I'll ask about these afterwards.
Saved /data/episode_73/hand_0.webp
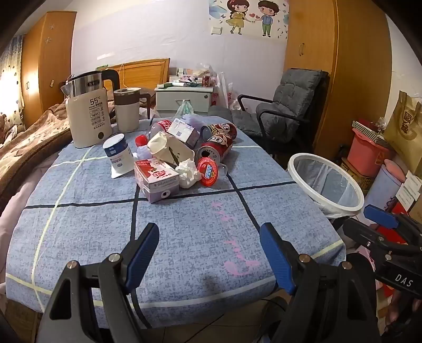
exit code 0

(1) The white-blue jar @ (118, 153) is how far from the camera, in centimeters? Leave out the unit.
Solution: 25.5
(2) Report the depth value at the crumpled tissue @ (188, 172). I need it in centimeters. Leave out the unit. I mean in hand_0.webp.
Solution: 25.4
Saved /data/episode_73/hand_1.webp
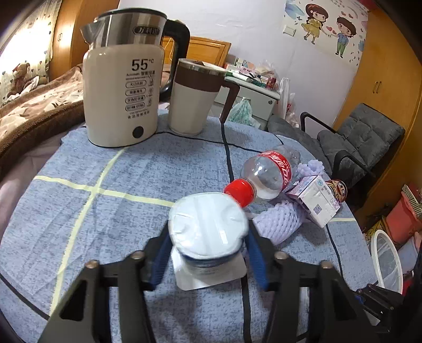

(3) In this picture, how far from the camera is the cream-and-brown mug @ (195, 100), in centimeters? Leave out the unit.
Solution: 24.3
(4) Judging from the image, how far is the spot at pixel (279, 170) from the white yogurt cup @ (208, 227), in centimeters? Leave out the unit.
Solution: 12.8
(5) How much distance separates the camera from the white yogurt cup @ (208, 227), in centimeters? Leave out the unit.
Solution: 9.0
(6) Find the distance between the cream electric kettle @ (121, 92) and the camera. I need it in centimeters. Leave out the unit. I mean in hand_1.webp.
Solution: 17.2
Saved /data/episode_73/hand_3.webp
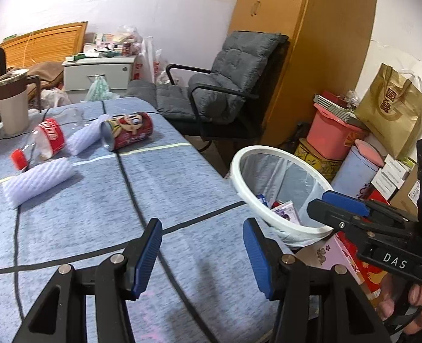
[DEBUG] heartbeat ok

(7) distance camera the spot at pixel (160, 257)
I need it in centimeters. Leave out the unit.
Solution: 16.6
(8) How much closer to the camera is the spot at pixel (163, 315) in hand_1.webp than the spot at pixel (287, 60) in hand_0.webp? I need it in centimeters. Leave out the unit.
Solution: 89.2
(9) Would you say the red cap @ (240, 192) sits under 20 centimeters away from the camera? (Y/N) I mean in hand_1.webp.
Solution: Y.
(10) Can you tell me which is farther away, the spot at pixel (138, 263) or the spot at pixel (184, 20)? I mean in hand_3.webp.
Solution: spot at pixel (184, 20)
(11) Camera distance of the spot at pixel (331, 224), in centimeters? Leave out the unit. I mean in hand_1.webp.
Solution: 20.6
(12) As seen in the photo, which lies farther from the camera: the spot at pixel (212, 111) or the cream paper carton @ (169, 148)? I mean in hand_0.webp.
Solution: spot at pixel (212, 111)
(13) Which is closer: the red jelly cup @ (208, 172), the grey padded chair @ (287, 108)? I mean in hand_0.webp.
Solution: red jelly cup
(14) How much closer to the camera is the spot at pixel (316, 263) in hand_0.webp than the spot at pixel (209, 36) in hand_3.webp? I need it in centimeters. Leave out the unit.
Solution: 107.9
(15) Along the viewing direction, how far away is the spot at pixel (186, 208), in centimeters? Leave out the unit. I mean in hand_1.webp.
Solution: 9.9
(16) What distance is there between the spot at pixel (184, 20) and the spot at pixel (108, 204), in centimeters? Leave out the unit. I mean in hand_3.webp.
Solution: 140.2
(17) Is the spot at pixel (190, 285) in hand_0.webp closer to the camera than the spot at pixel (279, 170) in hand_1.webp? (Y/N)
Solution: Y.
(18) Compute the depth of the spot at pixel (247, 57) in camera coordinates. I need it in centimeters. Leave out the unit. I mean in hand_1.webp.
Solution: 97.4
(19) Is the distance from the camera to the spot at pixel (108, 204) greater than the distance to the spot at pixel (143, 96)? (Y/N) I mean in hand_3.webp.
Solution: N.
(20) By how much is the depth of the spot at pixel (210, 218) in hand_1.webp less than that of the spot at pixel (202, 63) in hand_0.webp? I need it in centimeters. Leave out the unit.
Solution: 101.2
